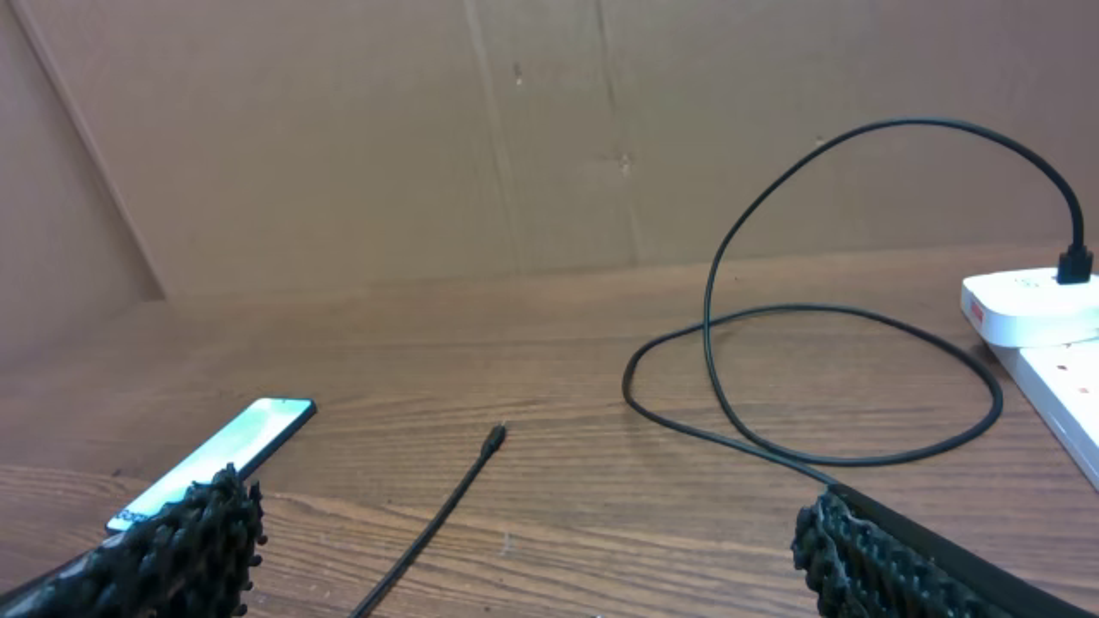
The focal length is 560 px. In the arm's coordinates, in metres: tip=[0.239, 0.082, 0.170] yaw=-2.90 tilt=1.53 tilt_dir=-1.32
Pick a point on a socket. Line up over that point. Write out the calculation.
Socket: pixel (1039, 318)
Spot straight below the gripper: below the image
Offset right in the image ≈ 0.270 m
Offset up in the image ≈ 0.225 m
Image right, in the arm's axes = (cos(yaw), sin(yaw)) = (cos(-2.90), sin(-2.90)) = (-0.971, -0.239)
Image up, in the arm's axes = (-sin(yaw), cos(yaw)) = (0.239, -0.971)
Move = offset right · image right + offset up · image up = 0.270 · (-0.971, -0.239) + 0.225 · (0.239, -0.971) = (-0.208, -0.283) m
Target = tip + move = (0.239, 0.082) + (-0.208, -0.283) = (0.031, -0.201) m
Distance to move = √((-0.208)² + (-0.283)²) = 0.351 m
Already lined up (within 0.02 m)? 0.351 ≥ 0.02, so no
